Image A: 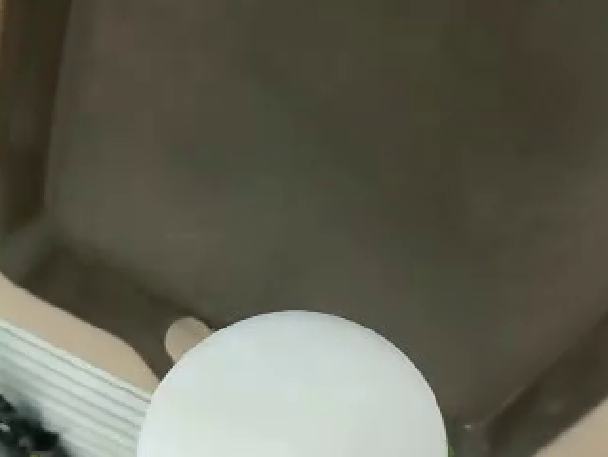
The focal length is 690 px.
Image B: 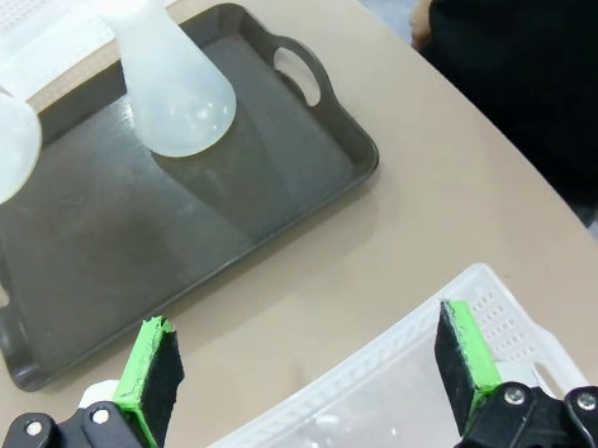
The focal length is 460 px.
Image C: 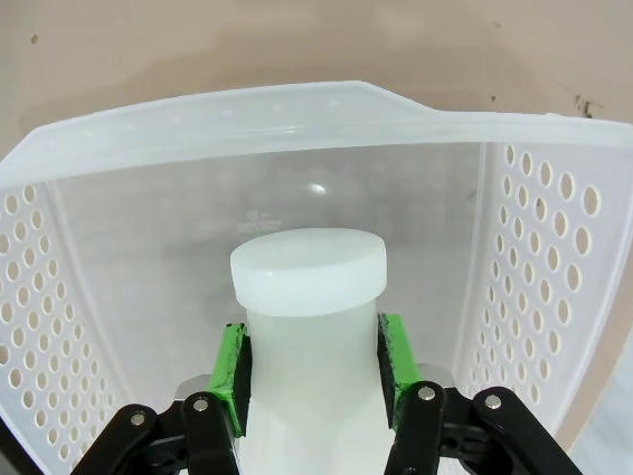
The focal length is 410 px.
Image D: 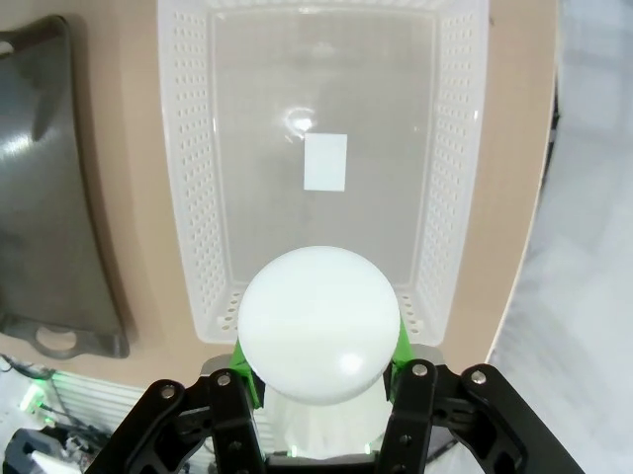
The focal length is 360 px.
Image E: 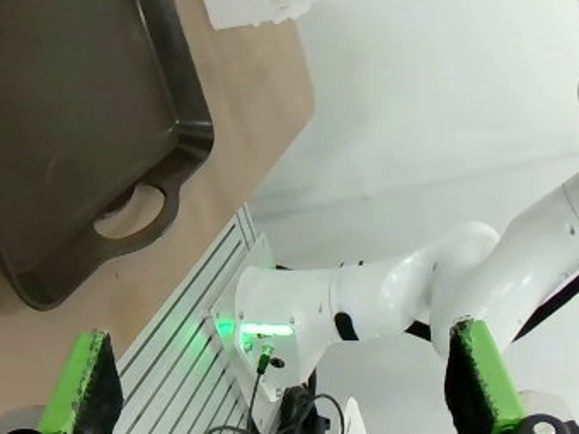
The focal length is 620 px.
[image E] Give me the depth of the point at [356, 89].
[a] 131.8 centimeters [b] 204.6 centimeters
[a] 131.8 centimeters
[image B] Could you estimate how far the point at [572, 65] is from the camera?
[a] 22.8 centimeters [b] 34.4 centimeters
[b] 34.4 centimeters
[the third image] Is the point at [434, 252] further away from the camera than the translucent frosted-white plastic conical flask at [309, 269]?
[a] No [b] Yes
[b] Yes
